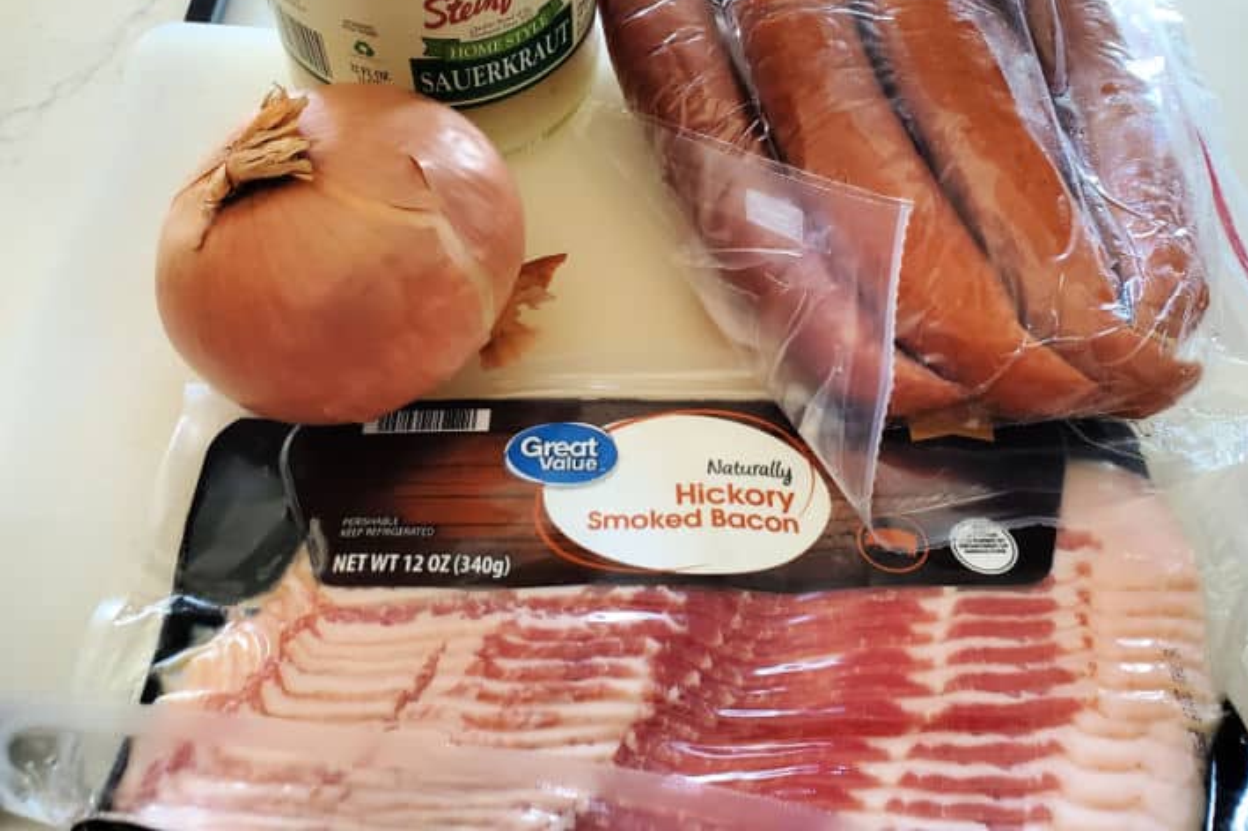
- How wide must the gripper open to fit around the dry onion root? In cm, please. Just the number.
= 9.3
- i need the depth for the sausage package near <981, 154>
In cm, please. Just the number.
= 49.7
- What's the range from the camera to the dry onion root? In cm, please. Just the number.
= 46.3
